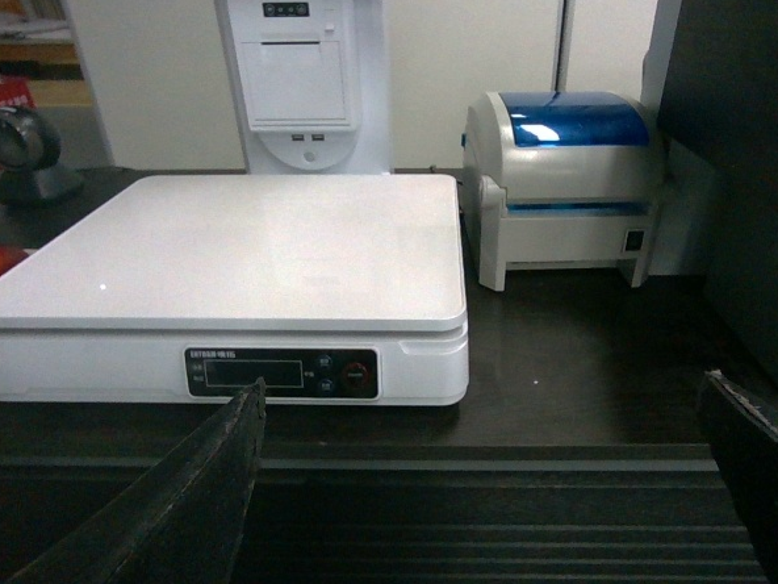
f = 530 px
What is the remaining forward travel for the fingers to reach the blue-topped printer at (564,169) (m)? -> 0.387 m forward.
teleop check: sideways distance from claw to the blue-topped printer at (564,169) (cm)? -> Close to 10.8 cm to the right.
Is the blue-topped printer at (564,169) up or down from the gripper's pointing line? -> Go down.
